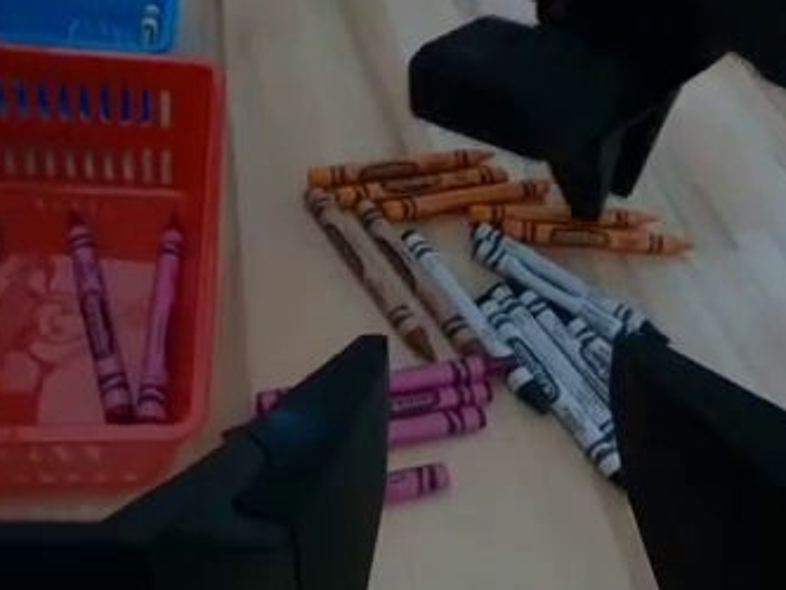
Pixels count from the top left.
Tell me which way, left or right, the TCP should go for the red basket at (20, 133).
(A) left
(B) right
(A)
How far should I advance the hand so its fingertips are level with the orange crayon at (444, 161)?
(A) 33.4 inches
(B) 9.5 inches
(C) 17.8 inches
(B)
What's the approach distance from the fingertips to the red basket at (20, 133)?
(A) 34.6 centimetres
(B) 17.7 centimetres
(B)
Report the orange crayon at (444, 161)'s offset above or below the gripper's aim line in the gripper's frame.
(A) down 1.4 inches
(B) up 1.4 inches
(A)
